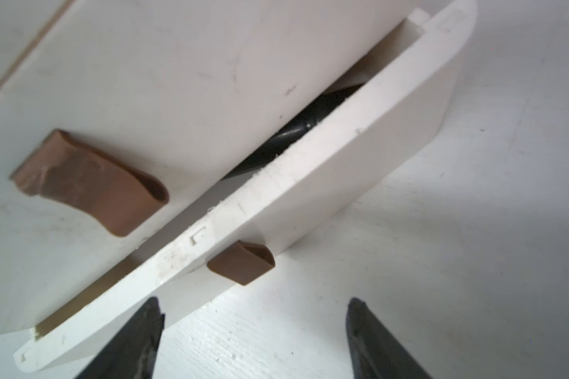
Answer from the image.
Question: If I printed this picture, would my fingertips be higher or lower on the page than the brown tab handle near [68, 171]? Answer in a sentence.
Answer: The fingertips are lower in the picture.

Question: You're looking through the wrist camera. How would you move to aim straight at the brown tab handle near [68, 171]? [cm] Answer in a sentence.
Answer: Aligning the claw with the brown tab handle near [68, 171] in the end effector's frame takes 5.0 cm to the left and 5.5 cm up.

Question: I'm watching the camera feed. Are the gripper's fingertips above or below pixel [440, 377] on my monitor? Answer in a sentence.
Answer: In the 2D image, the gripper's fingertips are above pixel [440, 377].

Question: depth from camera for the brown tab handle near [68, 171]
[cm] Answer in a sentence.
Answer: From the viewpoint of this photo, the brown tab handle near [68, 171] is 7.1 cm away.

